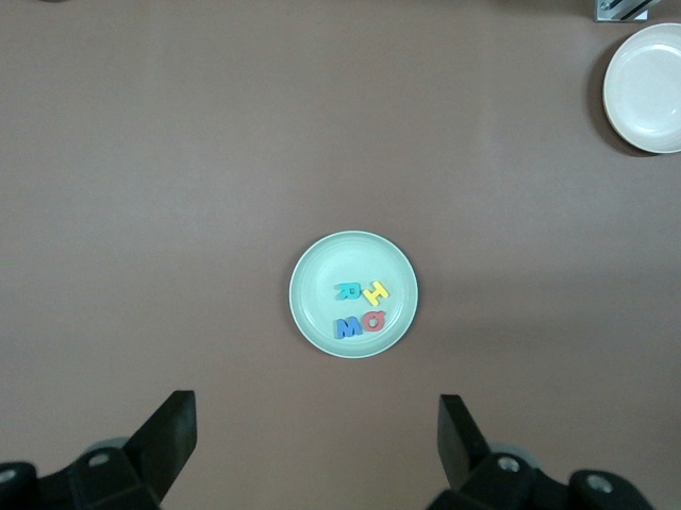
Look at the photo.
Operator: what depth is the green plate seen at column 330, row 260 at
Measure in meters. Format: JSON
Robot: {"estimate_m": 0.657}
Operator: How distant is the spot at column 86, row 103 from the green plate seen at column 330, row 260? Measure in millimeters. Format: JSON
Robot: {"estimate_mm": 451}
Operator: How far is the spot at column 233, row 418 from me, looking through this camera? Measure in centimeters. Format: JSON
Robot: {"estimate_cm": 66.9}
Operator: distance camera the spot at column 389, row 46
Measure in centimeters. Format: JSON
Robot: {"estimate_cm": 64.8}
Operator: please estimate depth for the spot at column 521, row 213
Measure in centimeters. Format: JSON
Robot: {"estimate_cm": 66.9}
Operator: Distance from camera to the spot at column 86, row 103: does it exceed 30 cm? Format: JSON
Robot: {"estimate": true}
